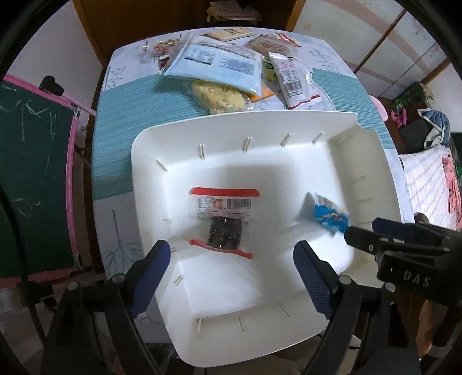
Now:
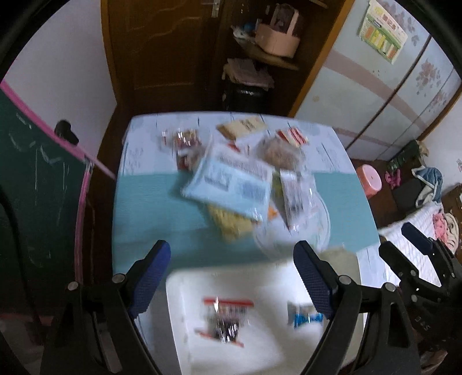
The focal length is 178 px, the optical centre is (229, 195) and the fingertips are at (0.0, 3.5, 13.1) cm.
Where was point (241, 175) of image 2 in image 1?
[225, 54]
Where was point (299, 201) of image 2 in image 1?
[295, 78]
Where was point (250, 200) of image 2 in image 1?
[238, 71]
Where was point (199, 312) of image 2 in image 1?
[187, 209]
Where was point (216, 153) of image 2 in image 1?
[197, 41]
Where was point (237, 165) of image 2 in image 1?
[220, 47]
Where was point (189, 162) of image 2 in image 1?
[171, 59]
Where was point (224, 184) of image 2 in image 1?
[206, 60]
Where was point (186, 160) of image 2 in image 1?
[168, 60]
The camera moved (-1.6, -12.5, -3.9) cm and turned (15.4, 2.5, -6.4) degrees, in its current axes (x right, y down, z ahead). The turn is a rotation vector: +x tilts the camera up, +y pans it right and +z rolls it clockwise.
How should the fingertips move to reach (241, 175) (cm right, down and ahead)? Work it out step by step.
Same point in image 1: (225, 54)
Lens distortion: too large to triangulate
Estimated depth ≈ 31.0 cm
Right of the camera = (x − centre x) × depth / focal length = (241 − 229) × 31.0 / 178 = 2.1 cm
Down from the camera = (y − centre y) × depth / focal length = (175 − 195) × 31.0 / 178 = -3.5 cm
Offset = (right, down, depth) − fingertips = (2.1, -3.5, 31.0) − (0.0, 3.5, 13.1) = (2.1, -7.0, 17.9) cm
Between the fingers? no
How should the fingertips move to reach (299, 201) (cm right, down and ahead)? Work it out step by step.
Same point in image 1: (295, 78)
Lens distortion: too large to triangulate
Estimated depth ≈ 32.2 cm
Right of the camera ≈ 13.4 cm
Down from the camera ≈ 1.1 cm
Offset = (right, down, depth) − fingertips = (13.4, 1.1, 32.2) − (0.0, 3.5, 13.1) = (13.4, -2.4, 19.1) cm
Between the fingers? no
